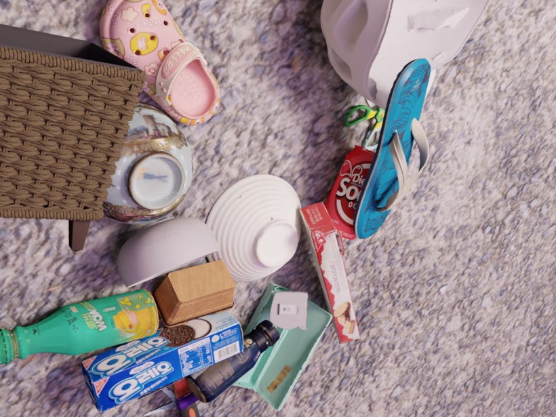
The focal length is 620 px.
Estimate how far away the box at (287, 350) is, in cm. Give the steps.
Endpoints: (308, 300), (257, 394)
True size ≈ 17.7 cm
Size in the image = √((308 − 257)² + (394 − 300)²) = 107 px
Depth = focal length × true size ÷ size in the image = 620 × 17.7 ÷ 107 = 102.6 cm
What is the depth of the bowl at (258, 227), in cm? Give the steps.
Endpoints: (252, 175), (252, 280)
True size ≈ 15.9 cm
Size in the image = 280 − 175 = 105 px
Depth = focal length × true size ÷ size in the image = 620 × 15.9 ÷ 105 = 93.9 cm
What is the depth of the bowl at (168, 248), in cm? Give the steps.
Endpoints: (117, 268), (212, 230)
True size ≈ 13.6 cm
Size in the image = √((212 − 117)² + (268 − 230)²) = 102 px
Depth = focal length × true size ÷ size in the image = 620 × 13.6 ÷ 102 = 82.7 cm
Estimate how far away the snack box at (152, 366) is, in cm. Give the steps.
Endpoints: (88, 388), (242, 329)
True size ≈ 23.6 cm
Size in the image = √((242 − 88)² + (388 − 329)²) = 165 px
Depth = focal length × true size ÷ size in the image = 620 × 23.6 ÷ 165 = 88.7 cm
